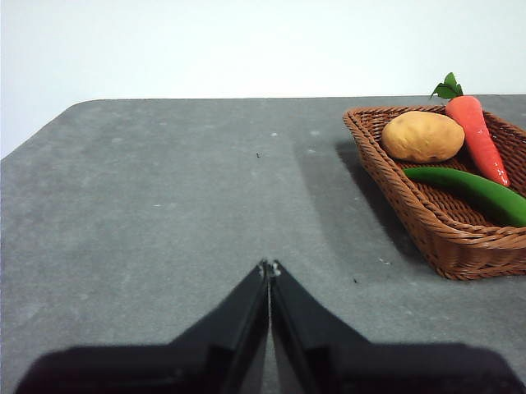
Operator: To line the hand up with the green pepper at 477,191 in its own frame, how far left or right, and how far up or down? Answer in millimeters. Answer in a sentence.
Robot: The alignment correction needed for the green pepper at 477,191 in the gripper's frame is 200 millimetres right and 50 millimetres down.
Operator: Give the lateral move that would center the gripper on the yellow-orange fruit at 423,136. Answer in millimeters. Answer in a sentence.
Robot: For the fingers to line up with the yellow-orange fruit at 423,136, the hand should shift 178 millimetres right.
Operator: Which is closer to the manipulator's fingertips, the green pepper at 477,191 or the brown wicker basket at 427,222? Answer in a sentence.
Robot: Of the green pepper at 477,191 and the brown wicker basket at 427,222, the one closer to the gripper's fingertips is the brown wicker basket.
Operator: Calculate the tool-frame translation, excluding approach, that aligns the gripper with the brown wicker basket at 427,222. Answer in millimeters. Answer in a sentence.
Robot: Aligning the claw with the brown wicker basket at 427,222 in the gripper's own frame takes 117 millimetres right and 43 millimetres down.
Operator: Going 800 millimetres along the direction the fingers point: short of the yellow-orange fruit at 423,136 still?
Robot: Nope
